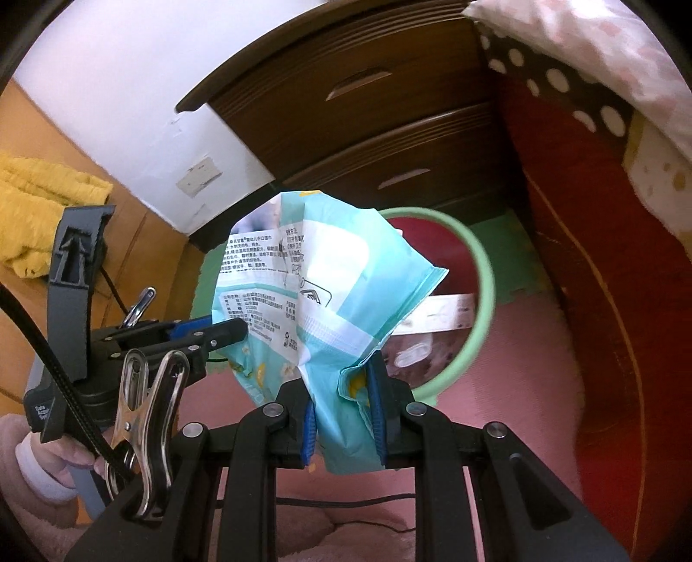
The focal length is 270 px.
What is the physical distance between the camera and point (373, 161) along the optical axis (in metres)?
0.409

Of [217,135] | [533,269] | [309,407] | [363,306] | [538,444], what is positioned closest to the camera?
[309,407]

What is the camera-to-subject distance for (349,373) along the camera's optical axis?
0.104 m

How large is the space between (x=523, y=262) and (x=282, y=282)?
51.7 centimetres

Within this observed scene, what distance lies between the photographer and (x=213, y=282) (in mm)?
928

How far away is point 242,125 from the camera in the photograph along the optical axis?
32.2cm

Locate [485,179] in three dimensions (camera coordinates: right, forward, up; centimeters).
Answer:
(27.3, 44.4, 21.2)

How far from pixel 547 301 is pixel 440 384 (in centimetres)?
36.2

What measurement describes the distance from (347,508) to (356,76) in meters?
0.731

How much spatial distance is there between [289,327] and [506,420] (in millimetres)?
428

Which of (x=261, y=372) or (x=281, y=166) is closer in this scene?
(x=261, y=372)

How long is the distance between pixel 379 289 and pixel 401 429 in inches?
2.14

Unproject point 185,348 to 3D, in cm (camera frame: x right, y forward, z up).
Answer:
(-9.0, 12.6, -3.4)

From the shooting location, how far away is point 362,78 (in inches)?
11.18

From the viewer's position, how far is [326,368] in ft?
0.331

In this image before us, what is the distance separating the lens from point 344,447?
0.315ft

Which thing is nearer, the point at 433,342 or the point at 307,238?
the point at 307,238

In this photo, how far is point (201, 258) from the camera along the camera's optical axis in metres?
1.048

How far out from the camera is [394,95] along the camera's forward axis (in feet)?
1.009

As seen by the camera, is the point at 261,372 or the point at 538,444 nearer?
the point at 261,372

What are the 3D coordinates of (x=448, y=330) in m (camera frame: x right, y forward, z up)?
(0.124, 0.309, -0.054)

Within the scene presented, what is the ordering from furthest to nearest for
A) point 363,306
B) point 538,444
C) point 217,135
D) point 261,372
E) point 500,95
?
1. point 217,135
2. point 538,444
3. point 500,95
4. point 261,372
5. point 363,306

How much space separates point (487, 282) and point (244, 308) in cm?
21.3
